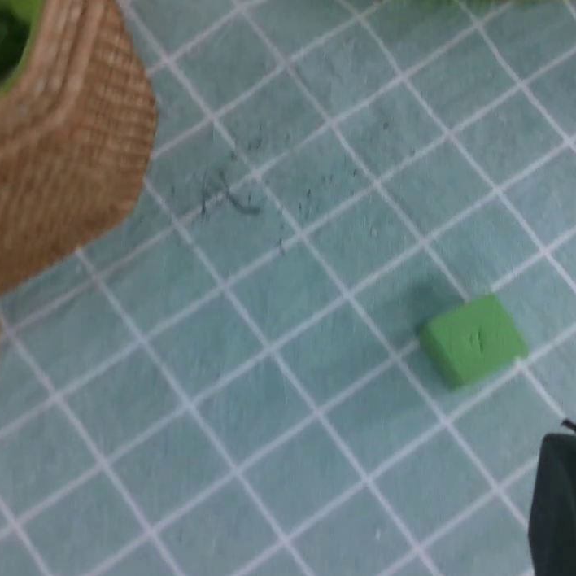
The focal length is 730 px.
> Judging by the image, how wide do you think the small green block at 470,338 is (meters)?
Close to 0.042 meters.
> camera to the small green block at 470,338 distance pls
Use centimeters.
Depth: 33.7 centimeters.
